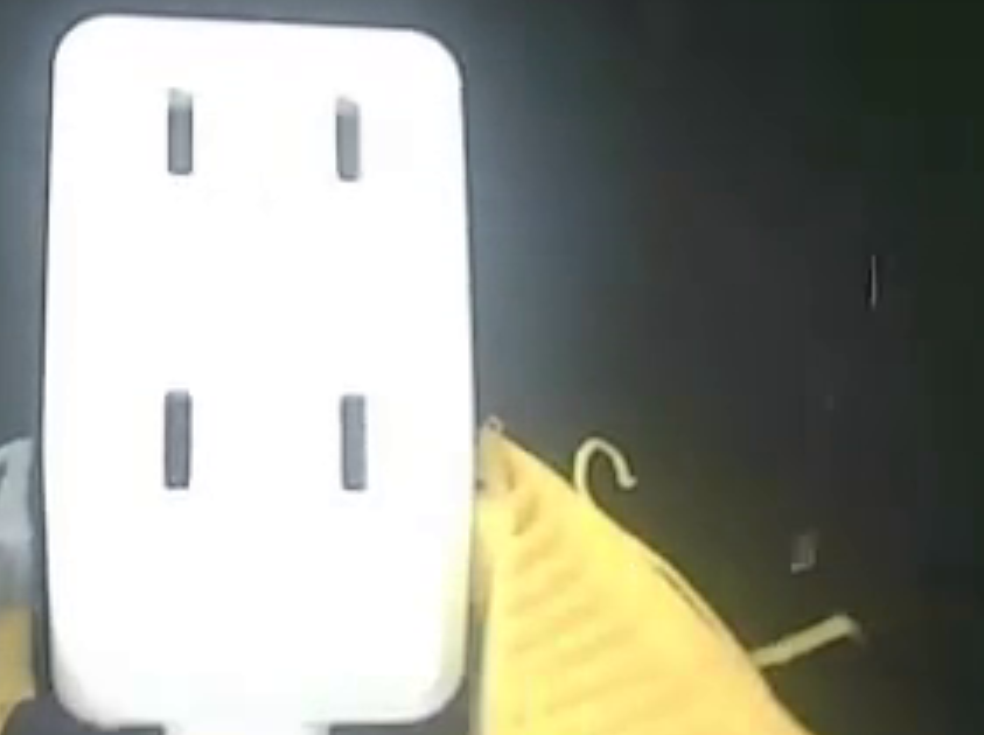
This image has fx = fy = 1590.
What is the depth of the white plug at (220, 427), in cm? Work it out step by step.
Actual span ≈ 3.3 cm
Edges: (43, 427), (470, 427)
Span in pixels = 470 - 43 = 427 px
Depth = focal length * actual span / span in pixels = 1590 * 3.3 / 427 = 12.3 cm
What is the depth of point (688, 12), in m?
0.202
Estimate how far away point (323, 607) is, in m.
0.120
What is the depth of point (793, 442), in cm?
21.2
